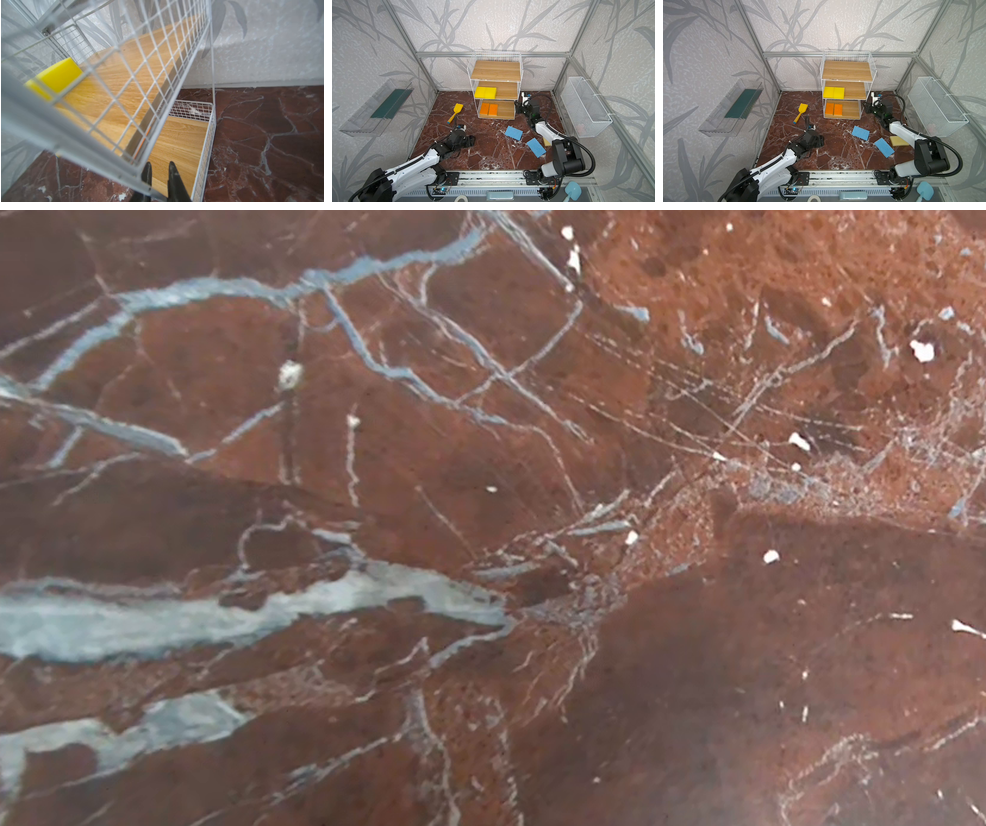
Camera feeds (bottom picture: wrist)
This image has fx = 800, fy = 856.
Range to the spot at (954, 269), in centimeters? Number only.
18.1
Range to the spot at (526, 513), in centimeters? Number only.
16.1
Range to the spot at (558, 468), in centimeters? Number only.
16.3
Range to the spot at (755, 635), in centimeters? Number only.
16.0
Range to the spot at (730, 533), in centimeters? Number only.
16.4
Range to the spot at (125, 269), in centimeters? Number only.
16.4
